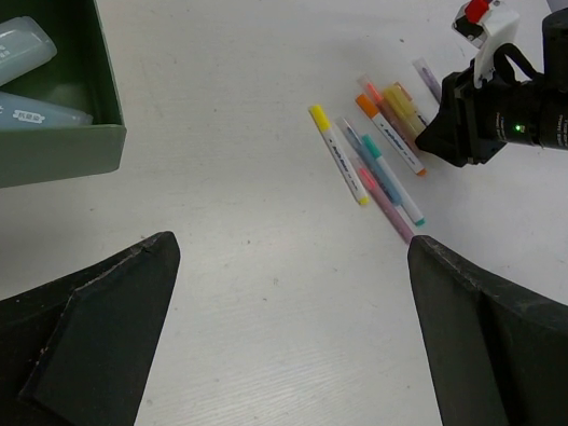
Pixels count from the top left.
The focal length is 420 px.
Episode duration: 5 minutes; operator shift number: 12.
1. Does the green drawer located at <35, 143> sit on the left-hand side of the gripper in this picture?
yep
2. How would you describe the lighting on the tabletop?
The tabletop is lit by fairly soft, somewhat dim light.
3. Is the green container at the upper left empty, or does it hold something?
The green container holds at least two translucent, pale bluish objects.
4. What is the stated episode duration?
5 minutes
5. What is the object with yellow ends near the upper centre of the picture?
A marker pen
